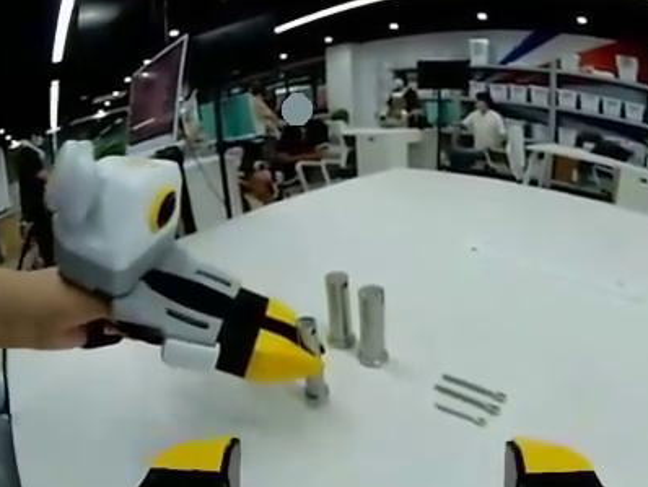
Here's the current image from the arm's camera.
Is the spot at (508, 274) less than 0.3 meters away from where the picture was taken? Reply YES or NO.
NO.
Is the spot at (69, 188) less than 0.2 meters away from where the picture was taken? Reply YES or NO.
YES.
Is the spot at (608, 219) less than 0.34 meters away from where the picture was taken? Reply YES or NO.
NO.
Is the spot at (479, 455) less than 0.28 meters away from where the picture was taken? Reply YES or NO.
YES.
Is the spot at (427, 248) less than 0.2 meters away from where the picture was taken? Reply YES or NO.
NO.
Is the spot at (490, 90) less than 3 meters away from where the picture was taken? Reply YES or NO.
NO.
